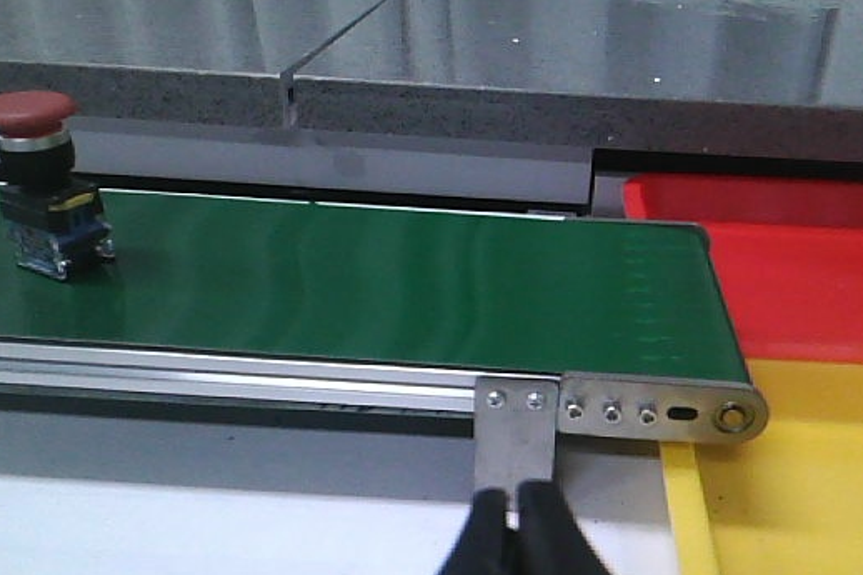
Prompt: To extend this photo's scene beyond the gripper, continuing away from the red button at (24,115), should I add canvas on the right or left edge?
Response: right

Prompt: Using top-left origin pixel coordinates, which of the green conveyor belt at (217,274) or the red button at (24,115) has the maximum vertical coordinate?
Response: the green conveyor belt

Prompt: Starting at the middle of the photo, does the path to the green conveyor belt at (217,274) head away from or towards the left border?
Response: towards

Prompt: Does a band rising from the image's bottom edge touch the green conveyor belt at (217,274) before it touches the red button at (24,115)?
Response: yes

